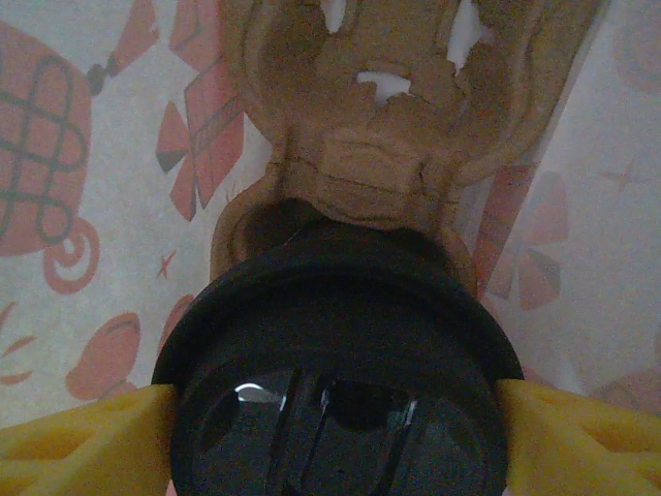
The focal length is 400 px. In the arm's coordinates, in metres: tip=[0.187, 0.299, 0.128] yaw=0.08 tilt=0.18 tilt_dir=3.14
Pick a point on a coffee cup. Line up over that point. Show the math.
Coffee cup: pixel (335, 362)
Going straight down, the gripper lands at: (336, 401)
Error right in the picture ≈ 0.003 m
Error up in the picture ≈ 0.024 m
Picture right, in the arm's axes = (cos(yaw), sin(yaw)) = (cos(0.08), sin(0.08)) = (0.997, 0.080)
Picture up, in the arm's axes = (-sin(yaw), cos(yaw)) = (-0.080, 0.997)
Move = error right * picture right + error up * picture up = 0.003 * (0.997, 0.080) + 0.024 * (-0.080, 0.997) = (0.001, 0.024) m
Target = tip + move = (0.187, 0.299) + (0.001, 0.024) = (0.188, 0.323) m
Distance to move = sqrt(0.001^2 + 0.024^2) = 0.024 m
Lined up before the move (within 0.02 m)? 0.024 >= 0.02, so no
